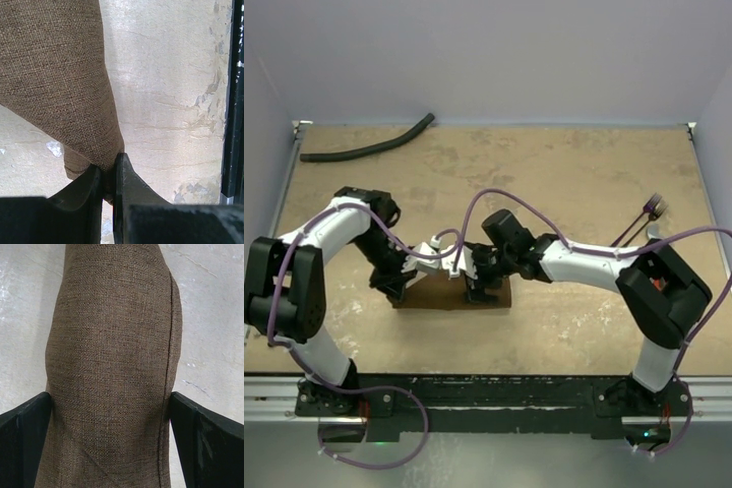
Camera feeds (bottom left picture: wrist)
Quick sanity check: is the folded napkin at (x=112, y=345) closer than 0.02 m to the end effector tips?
no
